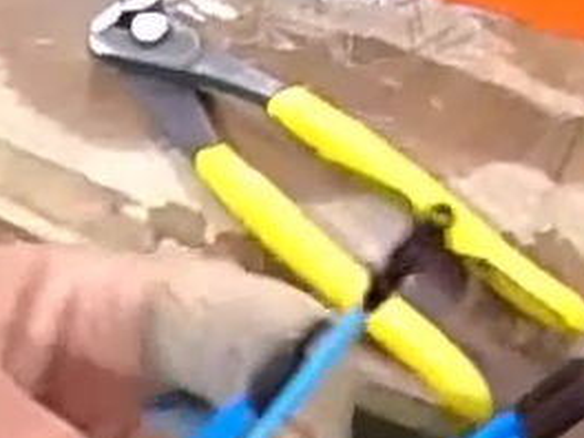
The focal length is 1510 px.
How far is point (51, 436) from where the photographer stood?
0.750ft

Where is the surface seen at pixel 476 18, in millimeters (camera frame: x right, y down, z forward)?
(57, -62, 466)

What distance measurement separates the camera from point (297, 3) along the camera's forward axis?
18.66 inches

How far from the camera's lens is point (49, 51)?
45.3 cm

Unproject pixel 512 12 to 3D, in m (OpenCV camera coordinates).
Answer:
(0.068, -0.064, 0.471)

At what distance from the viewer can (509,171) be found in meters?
0.435

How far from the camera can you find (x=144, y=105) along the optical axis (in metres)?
0.440

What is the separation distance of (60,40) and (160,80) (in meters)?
0.037

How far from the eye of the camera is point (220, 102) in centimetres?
43.5

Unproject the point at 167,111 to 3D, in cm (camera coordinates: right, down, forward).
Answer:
(-3.6, -3.1, 43.7)

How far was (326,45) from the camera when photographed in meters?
0.462

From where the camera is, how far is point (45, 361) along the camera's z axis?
0.252 meters

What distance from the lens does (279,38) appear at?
46.7 cm

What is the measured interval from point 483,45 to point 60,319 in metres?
0.244
